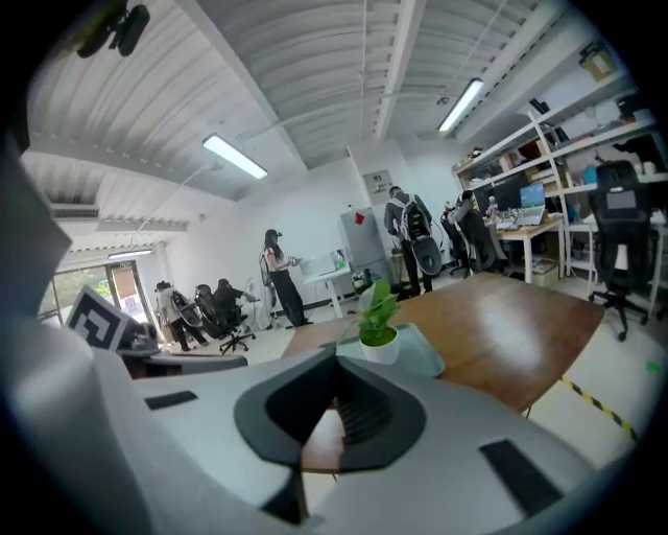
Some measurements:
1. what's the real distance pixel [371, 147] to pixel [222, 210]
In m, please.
3.48 m
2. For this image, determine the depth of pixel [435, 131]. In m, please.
2.46 m
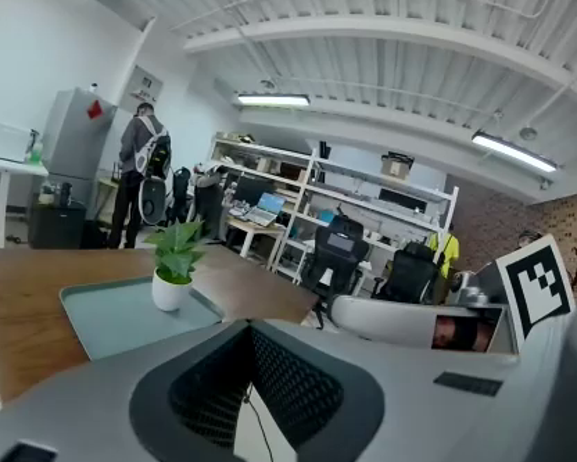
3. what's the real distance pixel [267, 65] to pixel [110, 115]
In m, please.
2.10 m
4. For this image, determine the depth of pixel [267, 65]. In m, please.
2.36 m
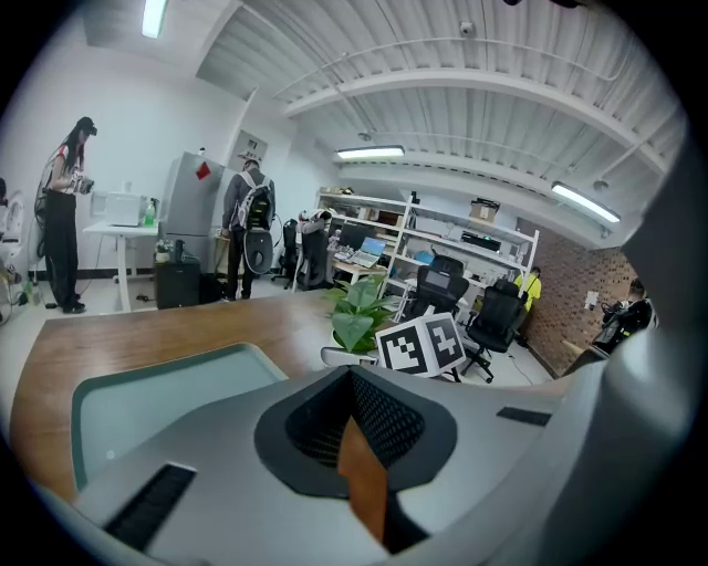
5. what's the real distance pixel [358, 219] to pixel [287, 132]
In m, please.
1.97 m
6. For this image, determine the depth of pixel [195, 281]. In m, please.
1.25 m
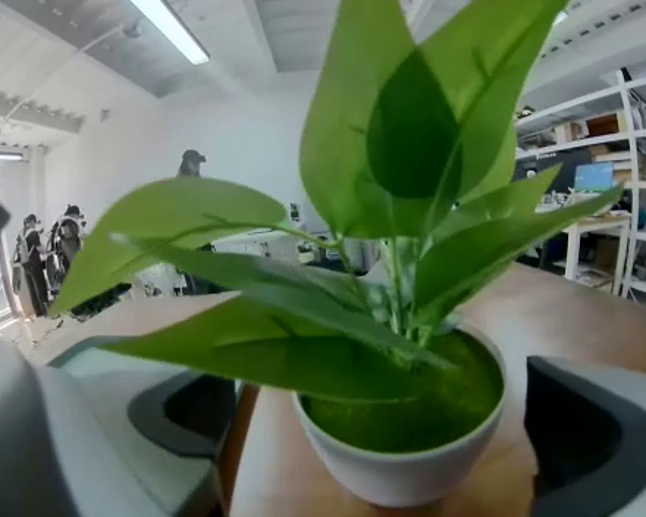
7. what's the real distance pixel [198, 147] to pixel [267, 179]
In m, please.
1.05 m
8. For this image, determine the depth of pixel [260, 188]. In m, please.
2.67 m
